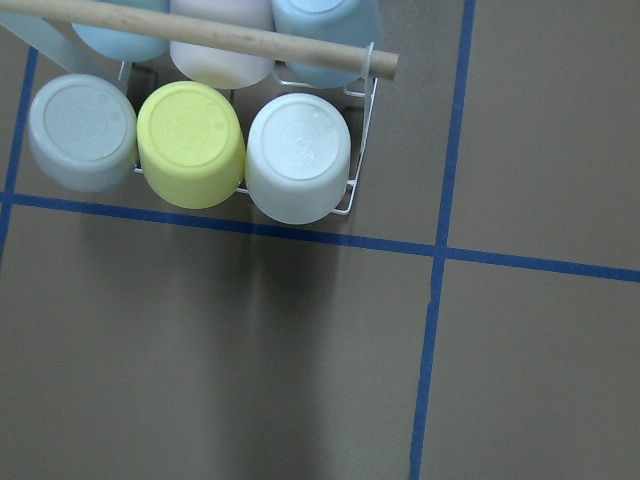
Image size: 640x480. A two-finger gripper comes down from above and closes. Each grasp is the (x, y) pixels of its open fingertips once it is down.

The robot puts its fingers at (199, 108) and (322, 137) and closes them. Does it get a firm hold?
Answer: No

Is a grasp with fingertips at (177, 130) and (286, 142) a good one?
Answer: No

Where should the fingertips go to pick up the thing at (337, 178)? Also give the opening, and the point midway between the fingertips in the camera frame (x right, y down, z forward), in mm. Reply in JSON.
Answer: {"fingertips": [[239, 147], [363, 182]], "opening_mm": 80, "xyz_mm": [-13, -46, 287]}

